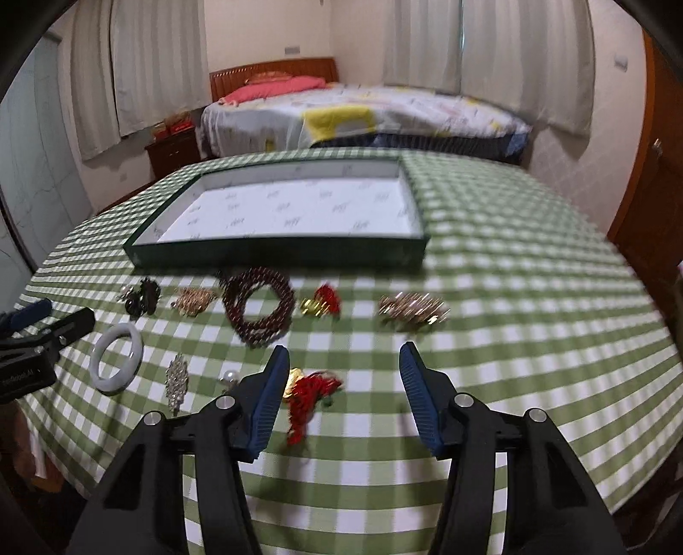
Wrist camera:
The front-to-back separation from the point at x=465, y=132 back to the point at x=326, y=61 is 1.223 m.
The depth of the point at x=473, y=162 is 0.494 m.
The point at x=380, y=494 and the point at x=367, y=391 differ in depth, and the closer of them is the point at x=380, y=494.
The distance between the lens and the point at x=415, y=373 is 0.095 m.
